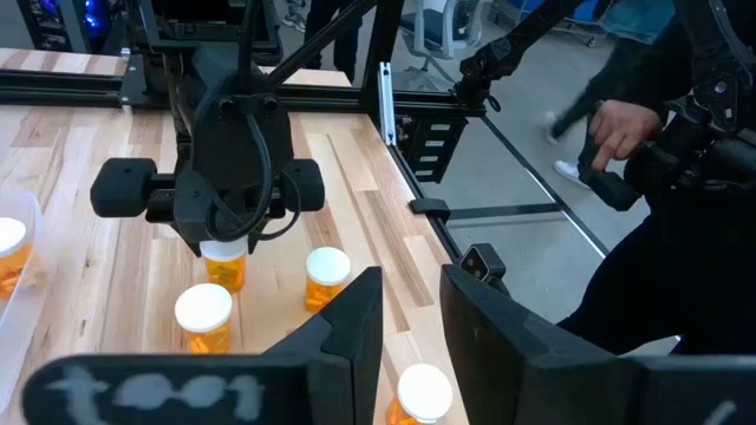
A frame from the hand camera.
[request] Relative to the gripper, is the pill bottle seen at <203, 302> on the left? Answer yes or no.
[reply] yes
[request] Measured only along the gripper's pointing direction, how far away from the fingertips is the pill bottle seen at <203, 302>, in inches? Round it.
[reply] 7 in
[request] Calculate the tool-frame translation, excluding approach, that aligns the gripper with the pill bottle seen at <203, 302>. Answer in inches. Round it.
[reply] 6 in left; 5 in down
